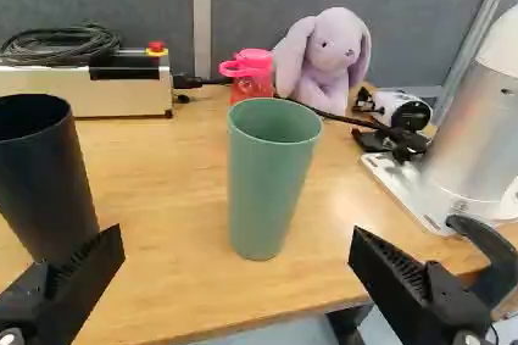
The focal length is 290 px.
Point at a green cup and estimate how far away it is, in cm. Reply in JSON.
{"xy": [268, 151], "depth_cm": 23.2}
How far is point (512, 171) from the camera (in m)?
0.383
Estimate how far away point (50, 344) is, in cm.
11.3
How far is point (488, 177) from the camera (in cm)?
38.9
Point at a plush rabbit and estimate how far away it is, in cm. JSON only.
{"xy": [322, 56], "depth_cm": 55.6}
